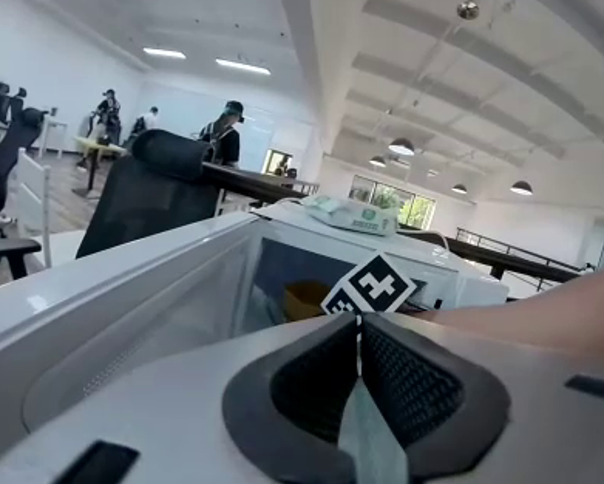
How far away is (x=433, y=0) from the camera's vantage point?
5.306 ft

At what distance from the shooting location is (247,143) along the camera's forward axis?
526.4cm

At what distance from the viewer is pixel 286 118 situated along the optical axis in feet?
16.814

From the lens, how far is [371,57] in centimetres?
352.2

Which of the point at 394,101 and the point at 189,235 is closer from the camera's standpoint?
the point at 189,235

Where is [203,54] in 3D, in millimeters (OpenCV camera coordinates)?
(-2750, -4478, 4721)

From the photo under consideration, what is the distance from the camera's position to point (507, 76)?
2198 mm

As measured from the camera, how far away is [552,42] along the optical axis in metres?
1.151

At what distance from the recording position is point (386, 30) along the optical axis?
8.359 ft

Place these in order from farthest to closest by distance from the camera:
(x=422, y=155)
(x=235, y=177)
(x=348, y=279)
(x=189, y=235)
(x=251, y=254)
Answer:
(x=422, y=155)
(x=235, y=177)
(x=251, y=254)
(x=348, y=279)
(x=189, y=235)

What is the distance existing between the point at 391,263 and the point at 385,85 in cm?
537.6

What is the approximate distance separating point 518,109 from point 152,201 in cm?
565.5

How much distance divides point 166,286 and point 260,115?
5916mm

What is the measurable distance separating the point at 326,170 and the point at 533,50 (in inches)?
215.44

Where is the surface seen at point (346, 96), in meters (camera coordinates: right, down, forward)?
(1.013, -3.663, 5.109)

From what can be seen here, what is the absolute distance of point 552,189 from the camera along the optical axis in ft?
11.216

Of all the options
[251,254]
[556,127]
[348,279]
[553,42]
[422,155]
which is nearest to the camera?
[348,279]

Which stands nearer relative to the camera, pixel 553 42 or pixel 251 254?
pixel 251 254

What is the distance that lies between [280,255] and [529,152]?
265.58 inches

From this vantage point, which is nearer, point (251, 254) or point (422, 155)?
point (251, 254)

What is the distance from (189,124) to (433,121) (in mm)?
6048

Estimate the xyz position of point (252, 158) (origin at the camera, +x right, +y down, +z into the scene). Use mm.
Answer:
(-1209, -1910, 5320)

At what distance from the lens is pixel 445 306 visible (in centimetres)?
34.6
